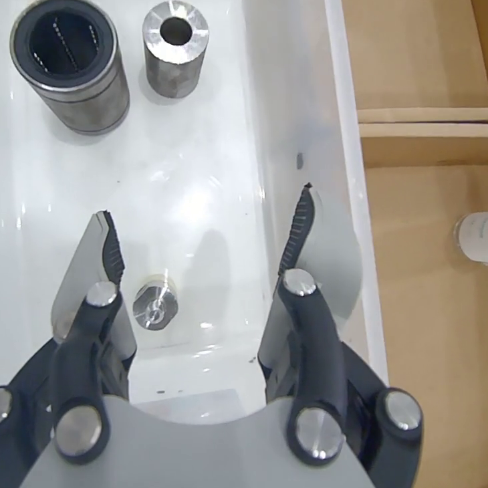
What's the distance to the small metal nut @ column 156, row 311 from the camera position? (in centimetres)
roughly 21.6 centimetres
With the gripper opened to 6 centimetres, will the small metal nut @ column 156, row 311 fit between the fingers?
yes
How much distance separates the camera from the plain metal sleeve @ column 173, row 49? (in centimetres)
roughly 17.9 centimetres
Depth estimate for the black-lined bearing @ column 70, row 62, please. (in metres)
roughly 0.185 metres
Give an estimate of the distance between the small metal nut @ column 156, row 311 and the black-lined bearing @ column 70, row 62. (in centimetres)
roughly 16.4 centimetres
